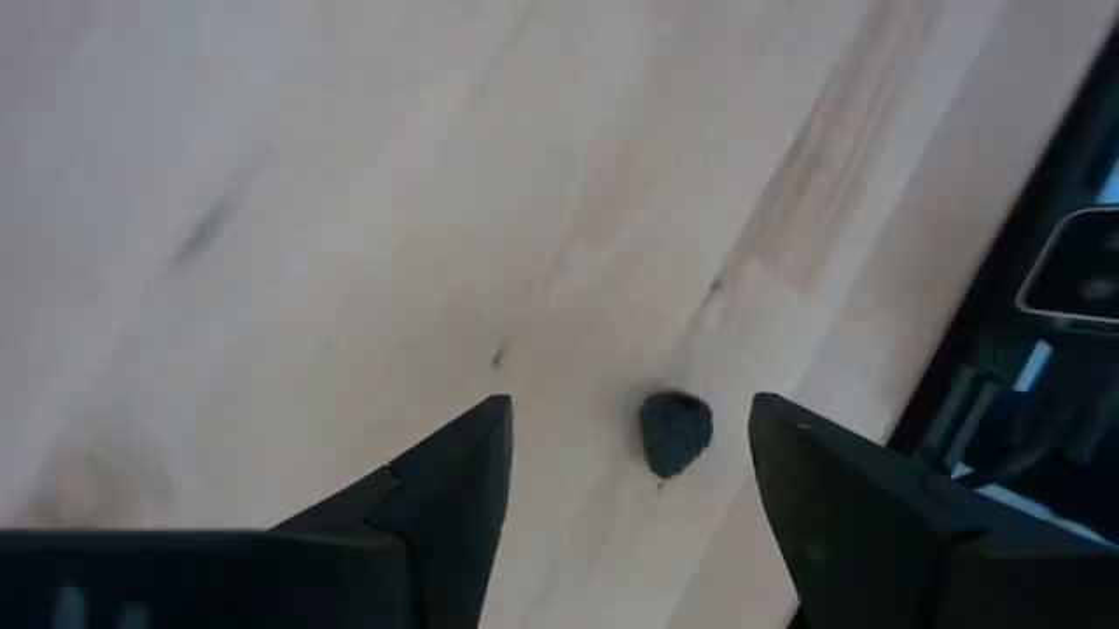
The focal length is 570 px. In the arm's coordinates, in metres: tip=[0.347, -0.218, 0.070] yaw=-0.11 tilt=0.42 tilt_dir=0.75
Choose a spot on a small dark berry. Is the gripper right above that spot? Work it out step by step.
Small dark berry: pixel (674, 434)
Spot straight below the gripper: (535, 375)
Error right in the picture ≈ 0.044 m
Error up in the picture ≈ -0.019 m
Picture right, in the arm's axes = (cos(yaw), sin(yaw)) = (cos(-0.11), sin(-0.11)) = (0.994, -0.110)
Picture up, in the arm's axes = (-sin(yaw), cos(yaw)) = (0.110, 0.994)
Move = error right · picture right + error up · picture up = 0.044 · (0.994, -0.110) + (-0.019) · (0.110, 0.994) = (0.042, -0.024) m
Target = tip + move = (0.347, -0.218) + (0.042, -0.024) = (0.389, -0.242) m
Length of the move = √(0.042² + (-0.024)²) = 0.048 m
Lined up (within 0.02 m)? 0.048 ≥ 0.02, so no
